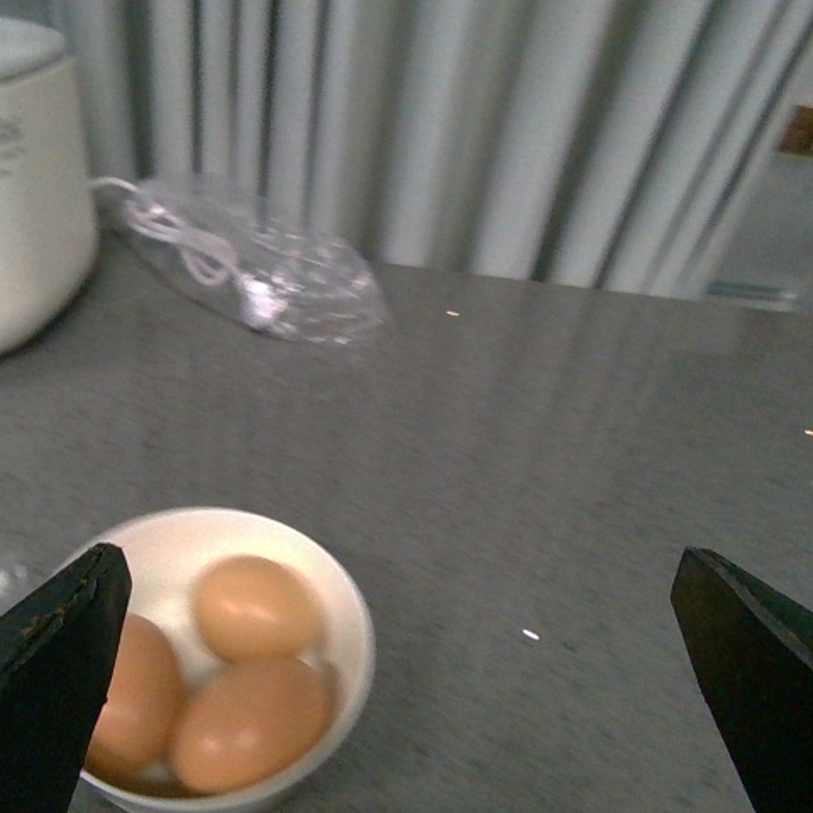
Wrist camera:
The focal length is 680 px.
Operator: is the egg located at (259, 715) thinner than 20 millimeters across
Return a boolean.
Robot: false
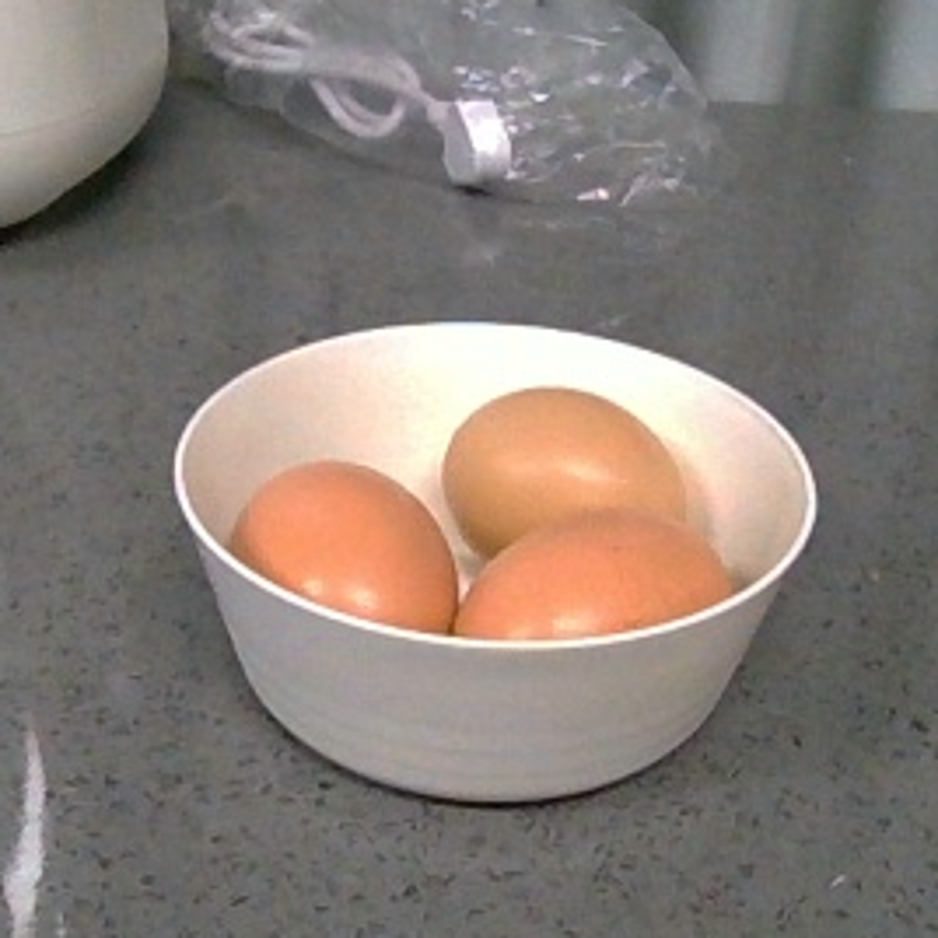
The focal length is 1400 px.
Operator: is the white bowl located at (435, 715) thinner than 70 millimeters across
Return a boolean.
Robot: false
